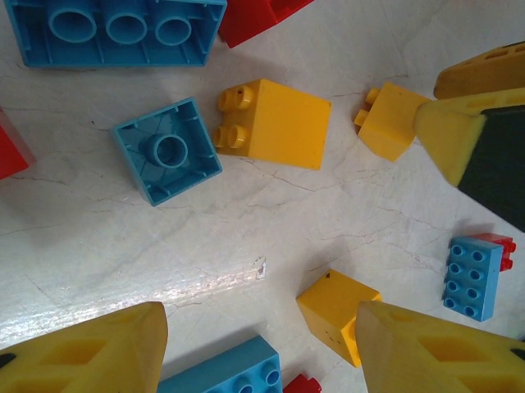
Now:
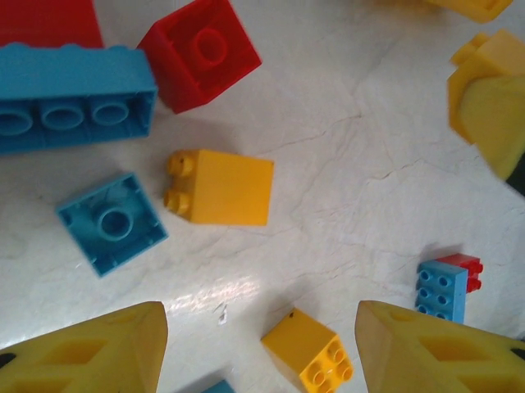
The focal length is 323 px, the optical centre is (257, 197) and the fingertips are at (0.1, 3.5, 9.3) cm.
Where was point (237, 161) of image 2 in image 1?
[297, 96]
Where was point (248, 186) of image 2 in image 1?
[306, 125]
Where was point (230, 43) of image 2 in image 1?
out of view
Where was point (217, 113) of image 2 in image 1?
[270, 53]
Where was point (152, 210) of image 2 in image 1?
[208, 142]
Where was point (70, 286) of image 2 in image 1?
[116, 219]
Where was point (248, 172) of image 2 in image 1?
[307, 110]
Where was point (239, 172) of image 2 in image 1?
[298, 109]
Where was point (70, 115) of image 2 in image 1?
[134, 26]
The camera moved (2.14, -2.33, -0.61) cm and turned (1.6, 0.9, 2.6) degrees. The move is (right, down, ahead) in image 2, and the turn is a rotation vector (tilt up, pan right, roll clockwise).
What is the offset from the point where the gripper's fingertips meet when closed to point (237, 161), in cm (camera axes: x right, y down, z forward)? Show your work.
Same point in image 1: (297, 96)
Lens distortion: small
With the camera's turn undone = (297, 96) rotated by (-1.6, -0.9, -2.6) degrees = (287, 104)
Shift in y = 104 - 161 = -57 px
Pixels from centre = 104 - 197 = -93 px
Depth = (focal length × move down - pixels from centre × move ahead) / shift = (323 × (-2.33) - (-93) × (-0.61)) / (-57) = (-752.59 - 56.73) / (-57) = -809.32 / (-57) = 14.2 cm
Right of the camera = (x - centre x) × depth / focal length = (237 - 257) × 14.2 / 323 = -0.9 cm
Down from the camera = (y - centre y) × depth / focal length = (161 - 197) × 14.2 / 323 = -1.6 cm
Offset = (right, down, depth) - fingertips = (-0.9, -1.6, 14.2) - (0.1, 3.5, 9.3) = (-1.0, -5.1, 4.9) cm
If I closed now, would that point be between the fingertips? no
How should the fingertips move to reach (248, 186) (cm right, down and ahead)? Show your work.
Same point in image 1: (306, 125)
Lens distortion: small
With the camera's turn undone = (306, 125) rotated by (-1.6, -0.9, -2.6) degrees = (297, 133)
Shift in y = 133 - 186 = -53 px
Pixels from centre = 133 - 197 = -64 px
Depth = (focal length × move down - pixels from centre × move ahead) / shift = (323 × (-2.33) - (-64) × (-0.61)) / (-53) = (-752.59 - 39.04) / (-53) = -791.63 / (-53) = 14.9 cm
Right of the camera = (x - centre x) × depth / focal length = (248 - 257) × 14.9 / 323 = -0.4 cm
Down from the camera = (y - centre y) × depth / focal length = (186 - 197) × 14.9 / 323 = -0.5 cm
Offset = (right, down, depth) - fingertips = (-0.4, -0.5, 14.9) - (0.1, 3.5, 9.3) = (-0.5, -4.0, 5.6) cm
If I closed now, would that point be between the fingertips? no
